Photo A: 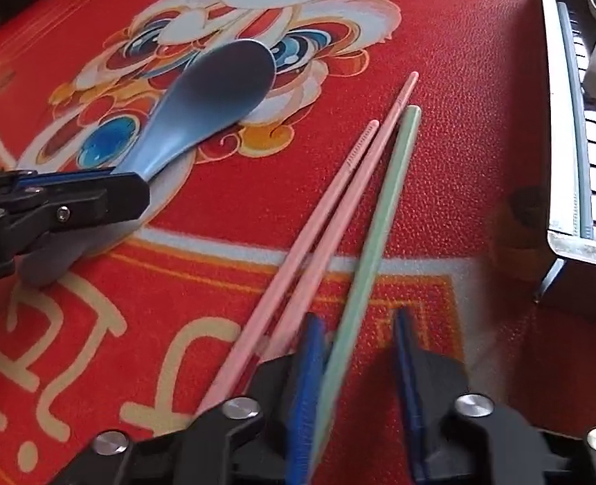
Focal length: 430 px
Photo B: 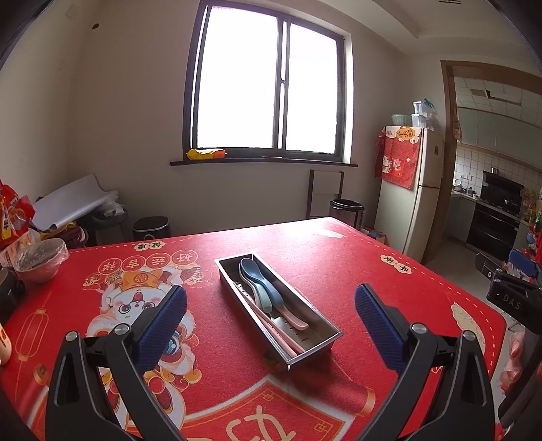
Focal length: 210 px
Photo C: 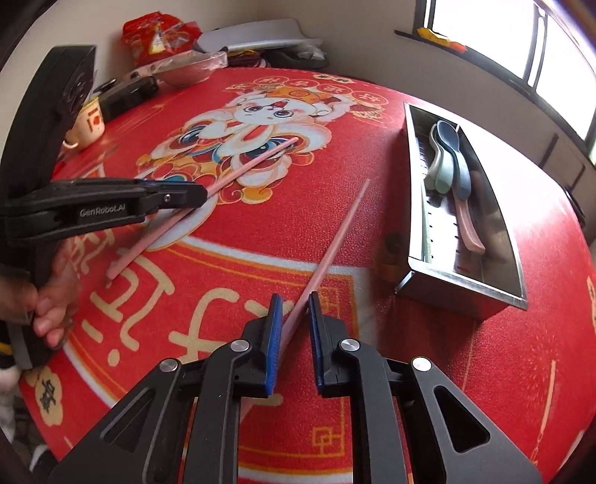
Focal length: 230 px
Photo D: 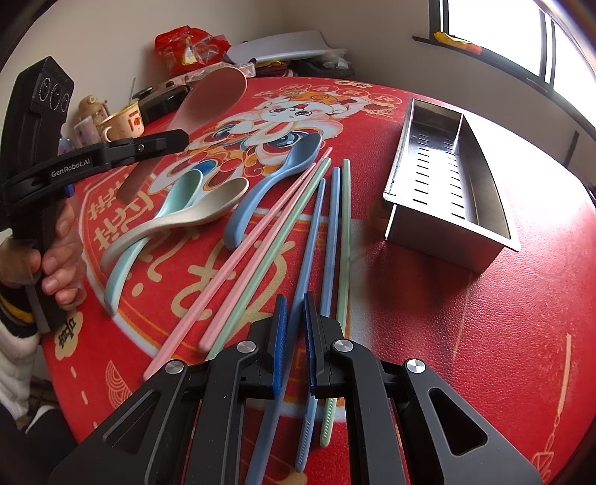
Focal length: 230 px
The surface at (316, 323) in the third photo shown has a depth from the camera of 9cm.
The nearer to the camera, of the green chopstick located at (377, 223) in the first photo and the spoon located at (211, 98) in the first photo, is the green chopstick.
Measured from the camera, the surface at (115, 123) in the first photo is 22cm away.
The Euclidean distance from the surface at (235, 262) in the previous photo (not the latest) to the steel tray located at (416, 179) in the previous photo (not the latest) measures 14cm.
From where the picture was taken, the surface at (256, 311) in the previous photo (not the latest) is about 13cm away.
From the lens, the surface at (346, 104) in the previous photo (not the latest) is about 32cm away.
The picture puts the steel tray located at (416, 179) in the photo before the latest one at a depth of 14cm.
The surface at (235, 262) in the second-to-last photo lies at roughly 15cm from the camera.
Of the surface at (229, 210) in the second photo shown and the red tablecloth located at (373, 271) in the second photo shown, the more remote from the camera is the surface at (229, 210) in the second photo shown.
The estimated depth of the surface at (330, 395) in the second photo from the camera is 19cm.
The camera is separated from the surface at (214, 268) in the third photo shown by 14cm.
